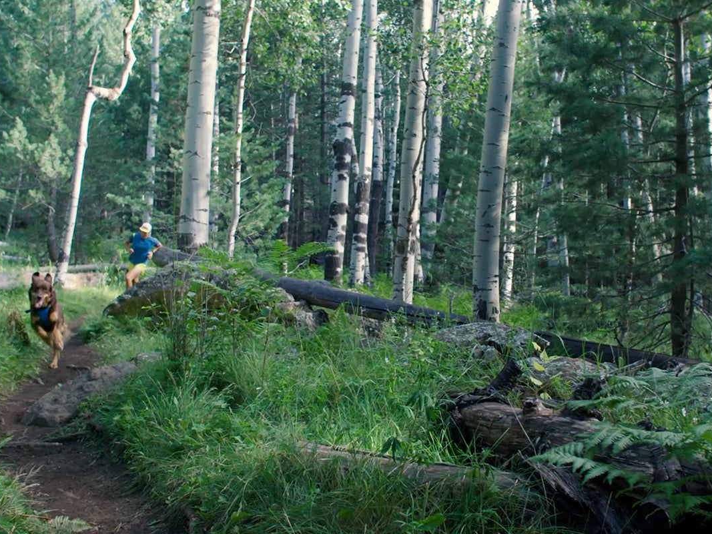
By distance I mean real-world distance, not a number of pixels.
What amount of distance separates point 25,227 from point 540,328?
30.9 metres

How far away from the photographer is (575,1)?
41.1ft

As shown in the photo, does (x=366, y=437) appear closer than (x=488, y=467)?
No

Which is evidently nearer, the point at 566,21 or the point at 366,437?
the point at 366,437

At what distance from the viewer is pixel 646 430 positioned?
120 inches

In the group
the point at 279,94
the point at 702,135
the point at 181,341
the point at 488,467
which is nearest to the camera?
the point at 488,467

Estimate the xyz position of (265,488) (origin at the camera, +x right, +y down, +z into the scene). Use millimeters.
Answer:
(-540, 1320, 3575)

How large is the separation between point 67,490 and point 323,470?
2.17 meters

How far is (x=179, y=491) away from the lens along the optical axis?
392 centimetres

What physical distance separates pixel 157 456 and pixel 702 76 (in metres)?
8.29

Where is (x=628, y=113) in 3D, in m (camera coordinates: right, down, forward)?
(4.03, -2.28, 9.08)

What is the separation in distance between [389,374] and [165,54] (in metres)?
21.8

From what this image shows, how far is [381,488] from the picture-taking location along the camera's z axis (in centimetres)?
322

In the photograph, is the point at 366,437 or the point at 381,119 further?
the point at 381,119

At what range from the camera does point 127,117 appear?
88.8 ft

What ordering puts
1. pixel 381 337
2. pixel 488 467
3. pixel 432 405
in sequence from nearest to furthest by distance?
1. pixel 488 467
2. pixel 432 405
3. pixel 381 337

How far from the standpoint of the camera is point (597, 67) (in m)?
9.00

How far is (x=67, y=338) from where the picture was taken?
9586mm

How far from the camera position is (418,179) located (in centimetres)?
1080

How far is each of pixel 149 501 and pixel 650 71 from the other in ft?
28.4

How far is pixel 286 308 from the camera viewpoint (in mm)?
8070

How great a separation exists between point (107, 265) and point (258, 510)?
1616 centimetres

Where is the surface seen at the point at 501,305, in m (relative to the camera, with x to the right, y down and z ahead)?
(3.49, 0.92, 14.61)
